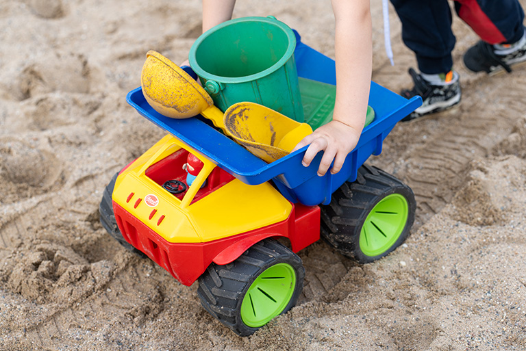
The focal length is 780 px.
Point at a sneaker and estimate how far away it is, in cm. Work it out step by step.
Pixel: (433, 94)
Opposite edges: (403, 96), (459, 88)
Size in pixels = √((459 − 403)² + (96 − 88)²) = 57 px
True size ≈ 10.3 cm
Distance = focal length × true size ÷ size in pixels = 780 × 10.3 ÷ 57 = 140.9 cm
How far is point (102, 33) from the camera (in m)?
1.695
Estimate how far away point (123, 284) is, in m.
1.131
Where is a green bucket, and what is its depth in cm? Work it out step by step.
Pixel: (249, 65)
Opposite edges: (196, 40), (298, 88)
Size in pixels = √((298 − 196)² + (88 − 40)²) = 113 px
True size ≈ 15.3 cm
Distance = focal length × true size ÷ size in pixels = 780 × 15.3 ÷ 113 = 105.6 cm
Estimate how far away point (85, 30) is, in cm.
170.3
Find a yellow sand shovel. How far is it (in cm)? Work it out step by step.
Pixel: (234, 120)
Opposite edges: (141, 75), (294, 145)
Size in pixels = √((294 − 141)² + (145 − 75)²) = 168 px
True size ≈ 21.0 cm
Distance = focal length × true size ÷ size in pixels = 780 × 21.0 ÷ 168 = 97.5 cm
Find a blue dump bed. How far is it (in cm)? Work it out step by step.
Pixel: (289, 164)
Opposite edges: (129, 102), (420, 102)
Size in pixels = 420 − 129 = 291 px
True size ≈ 38.0 cm
Distance = focal length × true size ÷ size in pixels = 780 × 38.0 ÷ 291 = 101.9 cm
